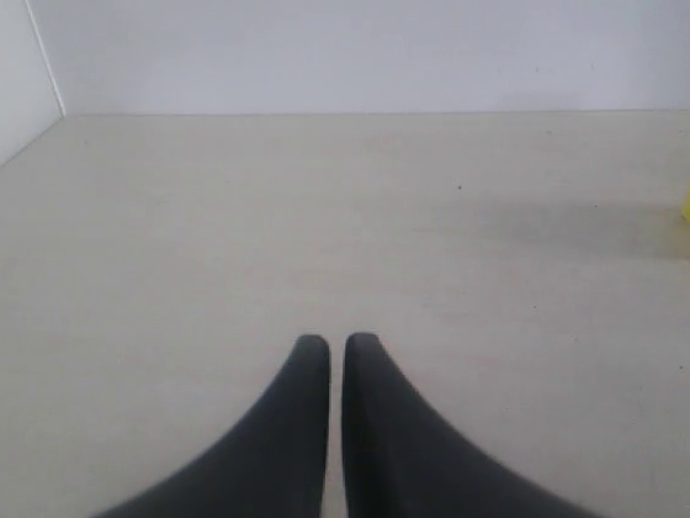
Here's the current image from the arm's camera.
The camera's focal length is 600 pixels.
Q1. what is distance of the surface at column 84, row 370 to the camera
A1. about 37.4 centimetres

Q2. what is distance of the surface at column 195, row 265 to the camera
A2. about 45.8 centimetres

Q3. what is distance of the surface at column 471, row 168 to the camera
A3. about 55.9 centimetres

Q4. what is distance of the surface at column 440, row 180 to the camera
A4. about 54.3 centimetres

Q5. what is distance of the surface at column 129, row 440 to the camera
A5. about 32.9 centimetres

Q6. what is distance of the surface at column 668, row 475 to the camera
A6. about 29.2 centimetres

